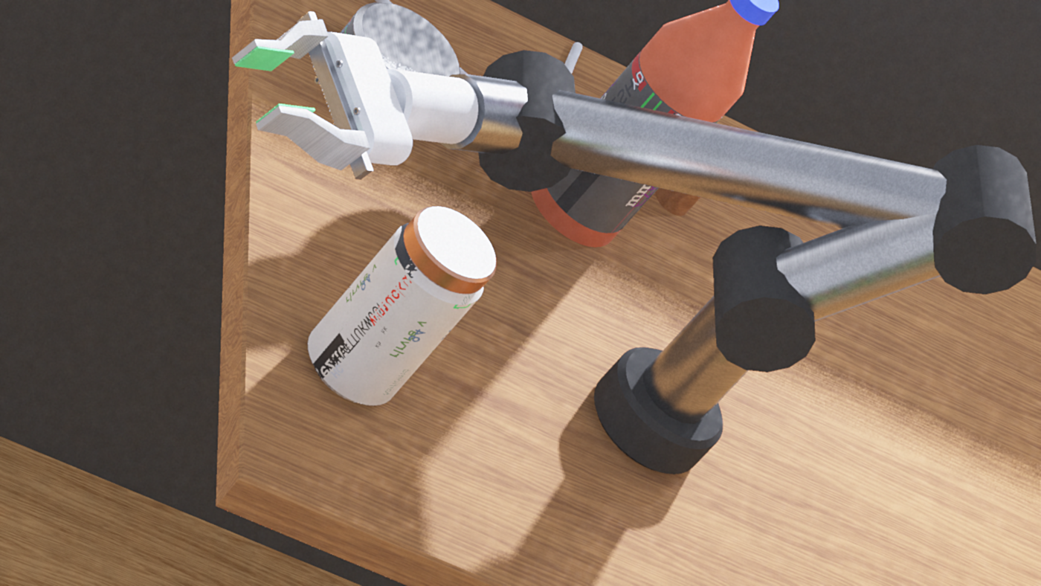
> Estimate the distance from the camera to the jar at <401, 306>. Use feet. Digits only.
7.7
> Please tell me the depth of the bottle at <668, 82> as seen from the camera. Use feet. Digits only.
8.4
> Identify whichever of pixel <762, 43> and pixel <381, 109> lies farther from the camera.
pixel <762, 43>
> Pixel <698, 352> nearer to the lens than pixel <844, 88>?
yes
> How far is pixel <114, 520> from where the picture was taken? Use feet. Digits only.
11.4
